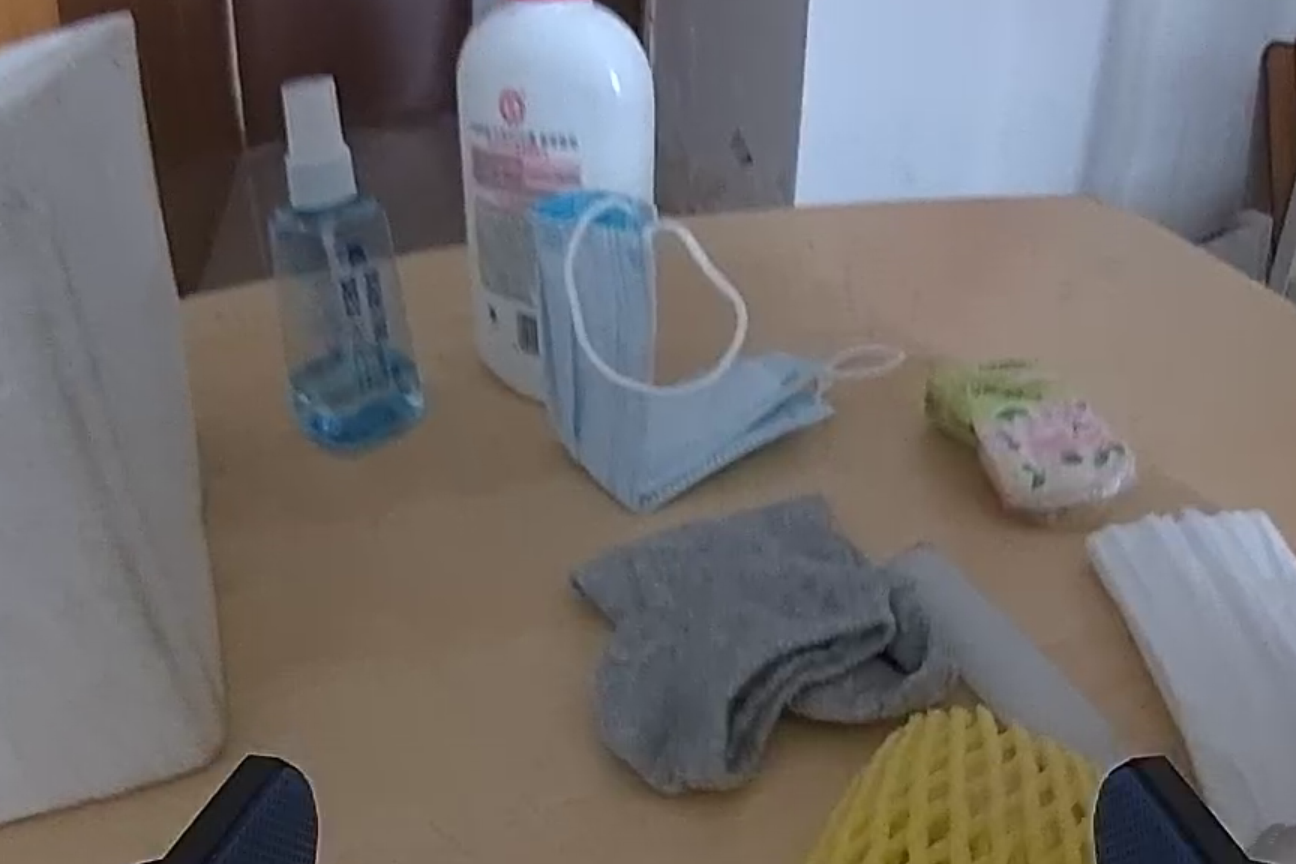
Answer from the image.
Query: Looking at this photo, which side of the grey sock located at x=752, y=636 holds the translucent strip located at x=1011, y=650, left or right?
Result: right
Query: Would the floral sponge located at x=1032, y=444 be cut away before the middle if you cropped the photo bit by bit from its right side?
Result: yes
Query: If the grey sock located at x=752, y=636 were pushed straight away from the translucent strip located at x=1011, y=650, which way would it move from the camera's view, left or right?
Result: left
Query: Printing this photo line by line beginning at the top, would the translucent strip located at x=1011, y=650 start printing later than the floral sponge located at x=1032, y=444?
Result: yes
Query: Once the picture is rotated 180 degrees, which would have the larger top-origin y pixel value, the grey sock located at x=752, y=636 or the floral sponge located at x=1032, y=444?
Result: the floral sponge
